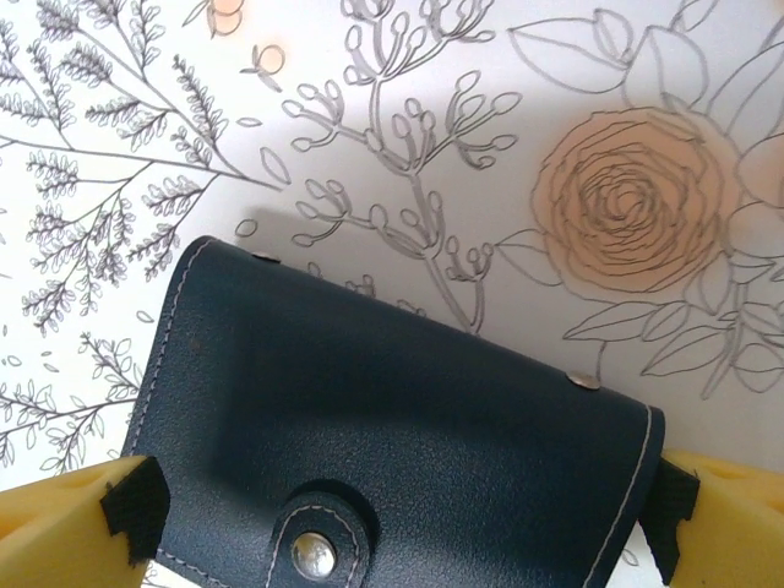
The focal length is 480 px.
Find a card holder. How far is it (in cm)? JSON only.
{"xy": [392, 417], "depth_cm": 9.2}
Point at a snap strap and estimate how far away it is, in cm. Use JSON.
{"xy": [316, 548], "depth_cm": 9.3}
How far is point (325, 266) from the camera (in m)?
0.117
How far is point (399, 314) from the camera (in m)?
0.097
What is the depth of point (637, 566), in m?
0.103
